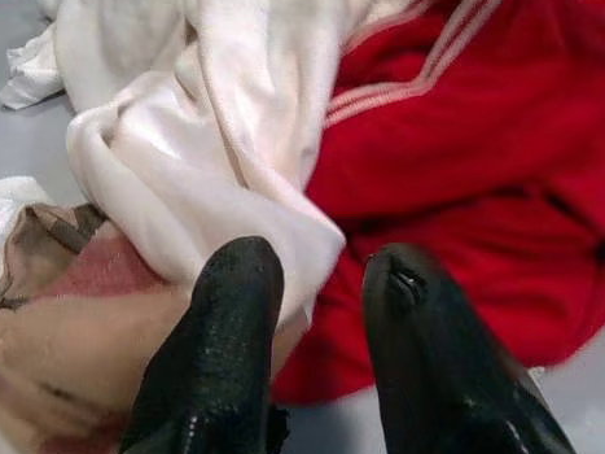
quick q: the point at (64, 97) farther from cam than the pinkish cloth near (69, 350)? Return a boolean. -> true
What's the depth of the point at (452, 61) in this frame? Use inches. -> 7.6 inches
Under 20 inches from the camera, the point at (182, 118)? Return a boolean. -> true
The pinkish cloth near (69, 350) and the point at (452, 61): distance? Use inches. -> 6.3 inches
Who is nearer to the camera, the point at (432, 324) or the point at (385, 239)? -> the point at (432, 324)
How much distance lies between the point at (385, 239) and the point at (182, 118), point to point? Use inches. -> 3.3 inches
